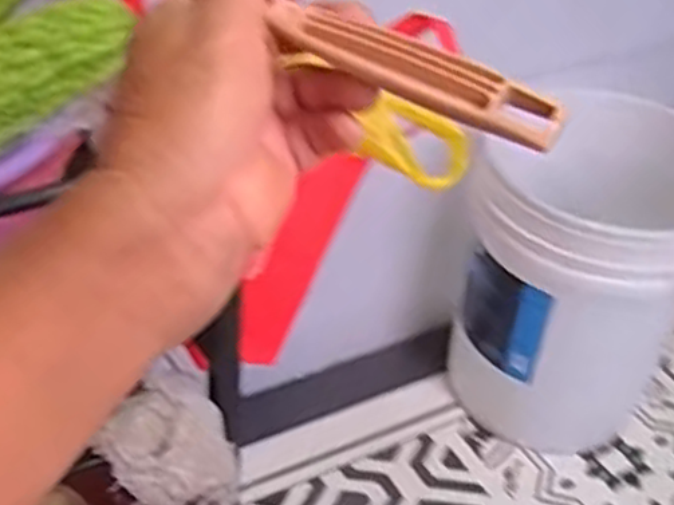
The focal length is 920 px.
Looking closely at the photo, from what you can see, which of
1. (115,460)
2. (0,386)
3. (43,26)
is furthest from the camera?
(115,460)

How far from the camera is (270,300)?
78.8 cm

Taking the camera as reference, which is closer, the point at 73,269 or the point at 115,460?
the point at 73,269

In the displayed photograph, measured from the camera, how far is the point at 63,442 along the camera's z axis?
0.309 metres

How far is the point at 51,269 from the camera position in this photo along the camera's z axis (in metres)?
0.295

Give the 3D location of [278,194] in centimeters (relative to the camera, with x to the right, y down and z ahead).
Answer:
(-2.1, -2.0, 33.1)

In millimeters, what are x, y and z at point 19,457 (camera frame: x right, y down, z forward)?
(-103, 67, 298)

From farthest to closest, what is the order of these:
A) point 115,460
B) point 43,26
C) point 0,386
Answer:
point 115,460, point 43,26, point 0,386

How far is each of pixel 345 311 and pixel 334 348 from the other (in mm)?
60

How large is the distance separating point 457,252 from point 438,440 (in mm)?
249

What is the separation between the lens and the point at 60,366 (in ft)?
0.978

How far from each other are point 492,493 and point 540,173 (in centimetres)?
40.1

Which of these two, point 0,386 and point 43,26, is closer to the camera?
point 0,386

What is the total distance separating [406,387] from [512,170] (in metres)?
0.336

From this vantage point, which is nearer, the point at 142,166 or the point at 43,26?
the point at 142,166

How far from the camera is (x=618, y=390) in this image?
3.813 ft

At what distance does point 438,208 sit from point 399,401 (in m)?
0.271

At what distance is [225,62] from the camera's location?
0.314 meters

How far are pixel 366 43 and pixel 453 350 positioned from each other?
99.0cm

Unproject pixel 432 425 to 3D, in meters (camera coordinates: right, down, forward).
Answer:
(0.127, 0.231, 1.219)

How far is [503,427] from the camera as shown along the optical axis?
3.994 feet

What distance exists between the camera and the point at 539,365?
3.830 ft

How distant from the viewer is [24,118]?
0.552 m
